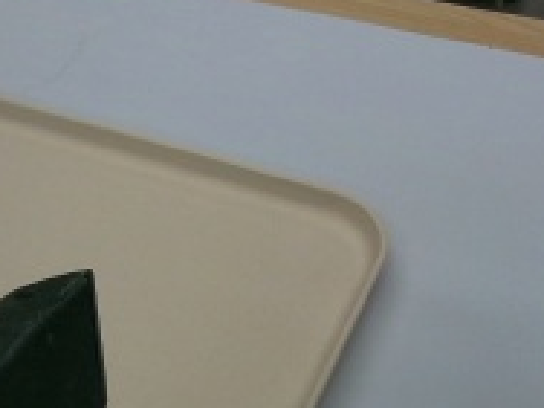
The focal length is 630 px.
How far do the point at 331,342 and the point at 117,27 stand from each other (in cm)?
29.2

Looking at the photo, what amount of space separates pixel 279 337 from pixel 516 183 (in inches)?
5.77

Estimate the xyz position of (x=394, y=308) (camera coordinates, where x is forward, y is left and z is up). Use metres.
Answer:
(0.250, -0.050, -0.042)

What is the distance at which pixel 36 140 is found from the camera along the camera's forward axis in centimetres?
34.4

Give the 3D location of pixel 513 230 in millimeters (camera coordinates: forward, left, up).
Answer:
(280, -111, -12)

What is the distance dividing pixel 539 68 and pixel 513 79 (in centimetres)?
2.4

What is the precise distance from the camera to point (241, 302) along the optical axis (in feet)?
0.836

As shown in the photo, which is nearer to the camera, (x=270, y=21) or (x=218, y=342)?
(x=218, y=342)

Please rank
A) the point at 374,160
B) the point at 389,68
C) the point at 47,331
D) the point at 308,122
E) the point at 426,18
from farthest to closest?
the point at 426,18, the point at 389,68, the point at 308,122, the point at 374,160, the point at 47,331

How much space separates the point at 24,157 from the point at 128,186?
0.206 ft

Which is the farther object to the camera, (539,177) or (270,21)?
(270,21)

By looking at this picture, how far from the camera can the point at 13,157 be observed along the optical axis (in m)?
0.334

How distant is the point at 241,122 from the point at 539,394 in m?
0.208

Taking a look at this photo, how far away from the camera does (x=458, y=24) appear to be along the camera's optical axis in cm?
46.6

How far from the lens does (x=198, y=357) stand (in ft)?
0.775

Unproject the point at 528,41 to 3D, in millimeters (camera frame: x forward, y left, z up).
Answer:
(446, -183, 115)

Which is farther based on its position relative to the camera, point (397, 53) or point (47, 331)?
point (397, 53)

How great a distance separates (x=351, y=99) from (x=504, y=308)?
6.34 inches

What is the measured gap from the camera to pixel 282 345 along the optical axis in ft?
0.780

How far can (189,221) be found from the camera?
0.292 metres

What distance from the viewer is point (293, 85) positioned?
375mm

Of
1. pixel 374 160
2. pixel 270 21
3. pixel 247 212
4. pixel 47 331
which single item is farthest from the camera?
pixel 270 21

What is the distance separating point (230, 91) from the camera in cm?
37.5
